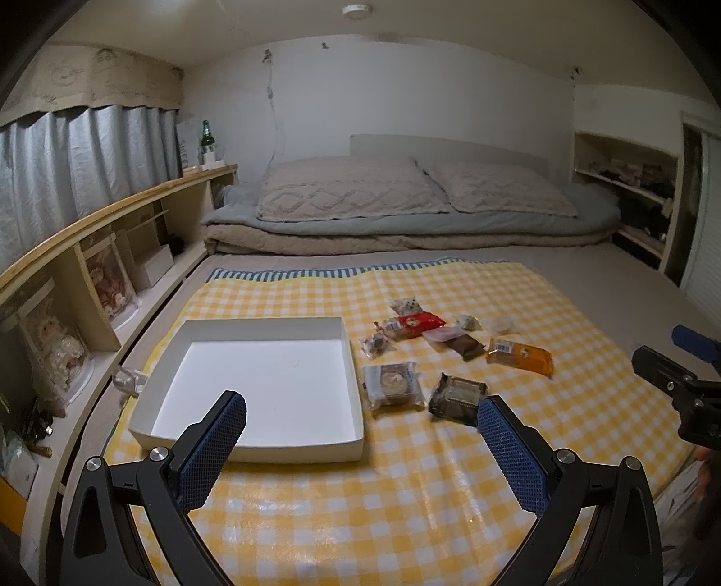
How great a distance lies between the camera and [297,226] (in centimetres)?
90.0

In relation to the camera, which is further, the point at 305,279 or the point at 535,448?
the point at 305,279

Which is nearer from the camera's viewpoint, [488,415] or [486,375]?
[488,415]

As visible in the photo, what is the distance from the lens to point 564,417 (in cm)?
34.0

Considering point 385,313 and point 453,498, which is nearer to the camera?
point 453,498

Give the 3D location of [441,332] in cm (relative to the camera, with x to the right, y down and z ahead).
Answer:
(16.0, 3.9, 52.9)

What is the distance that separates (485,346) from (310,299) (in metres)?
0.403

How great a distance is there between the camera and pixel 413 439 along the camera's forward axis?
35.4 centimetres

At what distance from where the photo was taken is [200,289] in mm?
650

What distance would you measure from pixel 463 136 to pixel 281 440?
4.865 ft

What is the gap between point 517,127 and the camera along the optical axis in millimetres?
1129

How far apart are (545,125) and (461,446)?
1.781 metres

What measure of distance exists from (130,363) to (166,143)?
1.073m

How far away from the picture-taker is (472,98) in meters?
1.045

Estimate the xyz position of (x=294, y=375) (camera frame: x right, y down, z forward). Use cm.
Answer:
(-10.6, 10.3, 45.5)

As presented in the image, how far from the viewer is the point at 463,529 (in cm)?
23.9

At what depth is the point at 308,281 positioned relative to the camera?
2.401ft

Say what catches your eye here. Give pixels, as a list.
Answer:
- shallow white cardboard box [253, 444]
